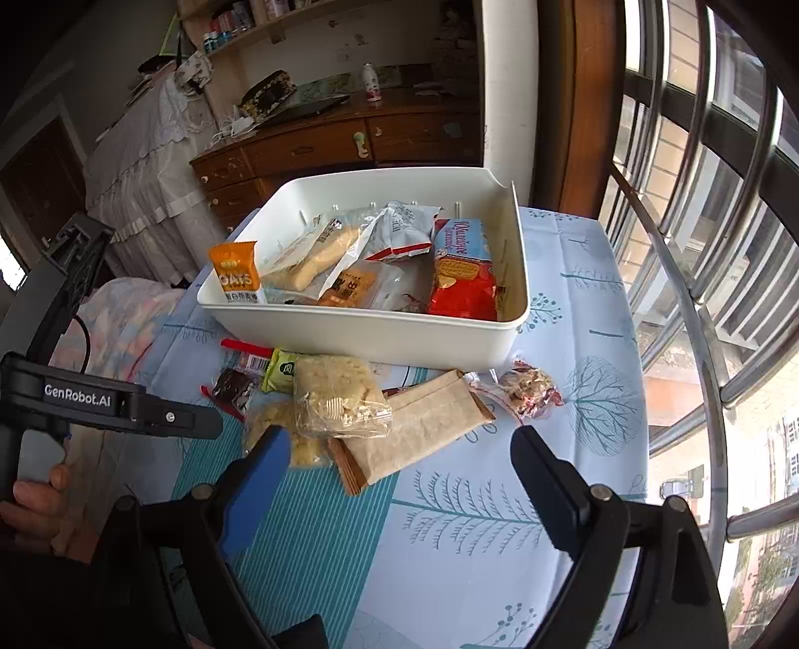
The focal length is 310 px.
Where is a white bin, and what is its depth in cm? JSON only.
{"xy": [359, 329], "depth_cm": 23.6}
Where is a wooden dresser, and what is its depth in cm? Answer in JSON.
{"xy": [324, 144], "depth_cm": 79.5}
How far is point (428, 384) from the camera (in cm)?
24.6
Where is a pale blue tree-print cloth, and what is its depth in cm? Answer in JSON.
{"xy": [474, 503], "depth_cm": 21.0}
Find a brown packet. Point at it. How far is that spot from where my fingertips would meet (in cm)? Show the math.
Where the fingertips would meet: at (402, 428), depth ~ 12.9 cm
Brown packet: at (425, 430), depth ~ 22.7 cm
Forward = object depth - fingertip depth = 22.7 - 12.9 = 9.8 cm
Right of the fingertips ~ 1.8 cm
Down from the fingertips ~ 2.9 cm
Distance = sqrt(forward**2 + right**2 + down**2) = sqrt(9.8**2 + 1.8**2 + 2.9**2) = 10.4 cm
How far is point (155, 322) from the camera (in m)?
0.572
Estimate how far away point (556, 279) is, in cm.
32.1
